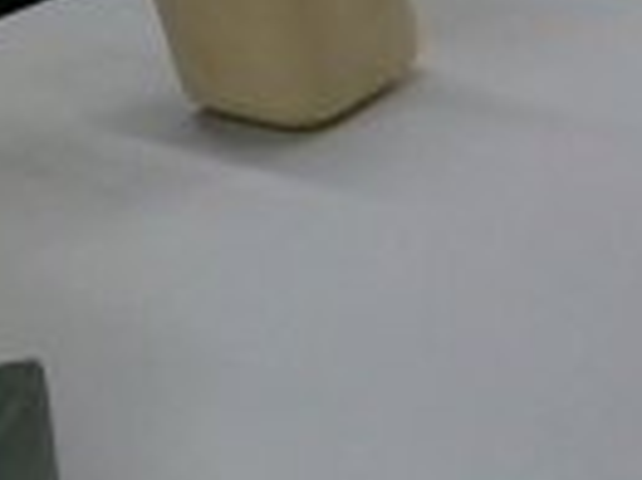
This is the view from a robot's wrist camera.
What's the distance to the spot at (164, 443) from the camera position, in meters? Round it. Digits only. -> 0.28
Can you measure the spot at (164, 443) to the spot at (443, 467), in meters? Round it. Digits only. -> 0.08
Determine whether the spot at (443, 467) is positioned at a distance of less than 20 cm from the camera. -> no
